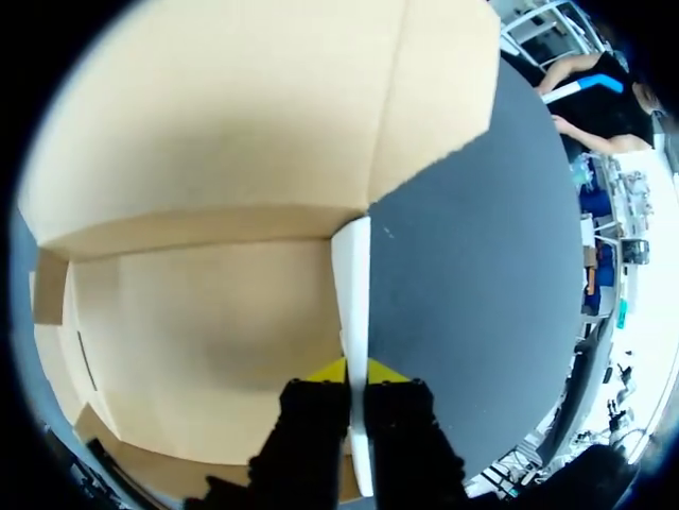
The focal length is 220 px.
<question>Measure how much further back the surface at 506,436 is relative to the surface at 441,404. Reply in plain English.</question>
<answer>It's 45 millimetres farther away.</answer>
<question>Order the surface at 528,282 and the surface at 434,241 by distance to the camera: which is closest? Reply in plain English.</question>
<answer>The surface at 434,241, by the look of it.</answer>
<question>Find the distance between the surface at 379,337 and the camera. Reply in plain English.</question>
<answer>It's about 113 millimetres away.</answer>
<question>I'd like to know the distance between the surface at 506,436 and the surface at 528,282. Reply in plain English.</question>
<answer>roughly 203 millimetres</answer>
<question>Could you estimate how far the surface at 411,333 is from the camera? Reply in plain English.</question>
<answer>Approximately 119 millimetres.</answer>
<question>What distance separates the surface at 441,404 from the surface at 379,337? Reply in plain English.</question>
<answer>It comes to 79 millimetres.</answer>
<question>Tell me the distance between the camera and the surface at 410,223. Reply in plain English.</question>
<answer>Its depth is about 118 millimetres.</answer>
